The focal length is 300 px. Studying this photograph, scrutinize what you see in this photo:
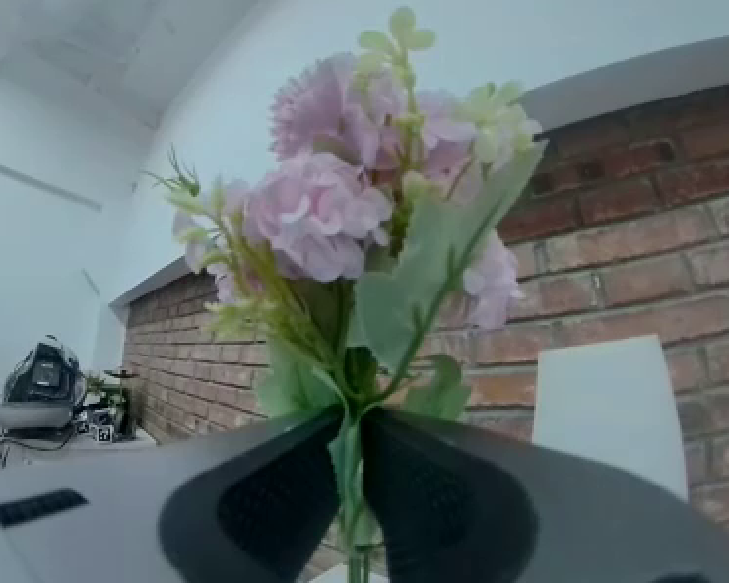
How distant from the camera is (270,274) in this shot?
0.09m

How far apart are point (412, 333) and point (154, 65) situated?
9.049 ft

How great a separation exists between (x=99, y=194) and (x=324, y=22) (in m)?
2.11

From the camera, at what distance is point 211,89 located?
113.9 cm

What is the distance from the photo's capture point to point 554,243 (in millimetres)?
371

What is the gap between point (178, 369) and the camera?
100.9 centimetres

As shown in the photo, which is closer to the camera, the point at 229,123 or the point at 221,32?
the point at 229,123

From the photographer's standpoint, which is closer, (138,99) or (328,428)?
(328,428)

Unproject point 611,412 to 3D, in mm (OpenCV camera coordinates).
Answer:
(184, 94, 180)

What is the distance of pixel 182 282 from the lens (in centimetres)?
114.8

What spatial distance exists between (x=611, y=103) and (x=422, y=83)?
26.8 centimetres

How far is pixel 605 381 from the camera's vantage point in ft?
0.62

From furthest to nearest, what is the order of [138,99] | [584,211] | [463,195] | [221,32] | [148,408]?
[138,99]
[221,32]
[148,408]
[584,211]
[463,195]

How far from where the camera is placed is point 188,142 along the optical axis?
110.4cm

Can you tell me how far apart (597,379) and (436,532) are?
20.3 cm

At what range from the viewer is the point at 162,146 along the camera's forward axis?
154.1 centimetres

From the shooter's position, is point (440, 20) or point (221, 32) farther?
point (221, 32)

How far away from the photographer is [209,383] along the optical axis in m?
0.84

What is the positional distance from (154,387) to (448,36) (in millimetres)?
1566

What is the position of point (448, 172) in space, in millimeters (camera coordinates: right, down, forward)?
(26, -36, 84)

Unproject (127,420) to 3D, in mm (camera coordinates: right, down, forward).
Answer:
(-936, 532, 959)

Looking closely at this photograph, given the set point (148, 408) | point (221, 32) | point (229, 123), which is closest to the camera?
point (229, 123)

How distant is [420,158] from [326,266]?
0.04m
